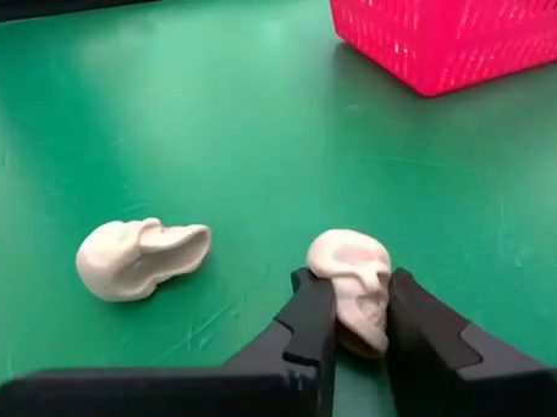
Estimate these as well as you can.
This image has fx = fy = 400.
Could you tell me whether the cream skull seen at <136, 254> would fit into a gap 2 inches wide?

Yes

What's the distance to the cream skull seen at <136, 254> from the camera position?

108 millimetres

